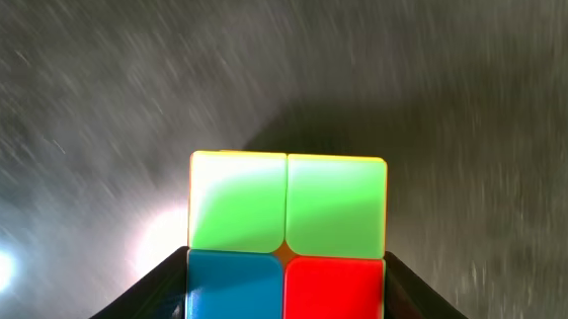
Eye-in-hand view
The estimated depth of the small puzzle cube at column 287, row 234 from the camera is 8.3 cm.
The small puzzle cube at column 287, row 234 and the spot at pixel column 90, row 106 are 11.6 cm apart.
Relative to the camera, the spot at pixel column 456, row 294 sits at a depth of 13.7 cm.
